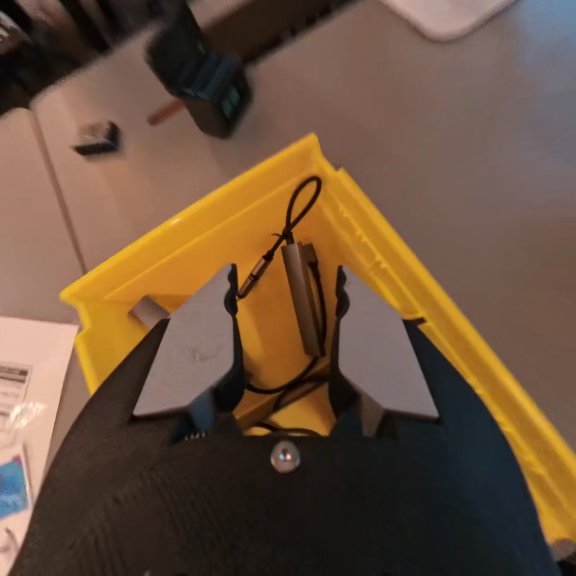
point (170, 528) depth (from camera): 4 centimetres
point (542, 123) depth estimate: 25 centimetres
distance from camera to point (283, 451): 5 centimetres
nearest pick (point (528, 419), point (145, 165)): point (528, 419)
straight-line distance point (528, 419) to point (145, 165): 43 centimetres
